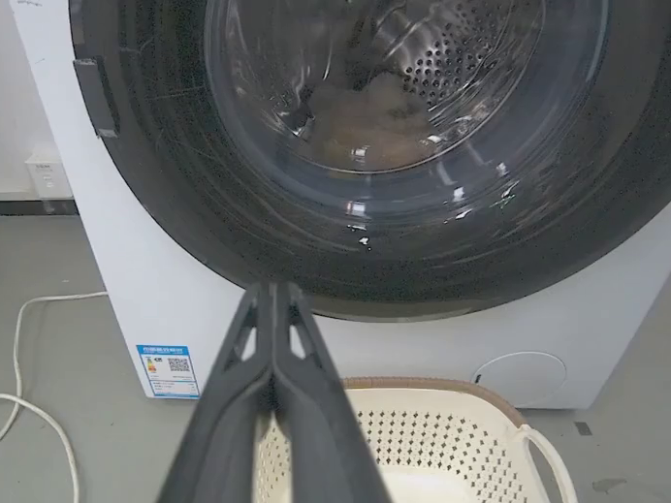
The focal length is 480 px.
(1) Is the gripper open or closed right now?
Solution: The gripper looks closed, with its fingertips together.
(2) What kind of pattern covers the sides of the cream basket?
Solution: Rows of small holes
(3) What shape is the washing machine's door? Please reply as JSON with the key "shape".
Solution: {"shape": "round"}
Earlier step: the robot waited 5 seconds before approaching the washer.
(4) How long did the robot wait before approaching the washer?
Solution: 5 seconds
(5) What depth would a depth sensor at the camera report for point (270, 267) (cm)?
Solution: 45.5 centimeters
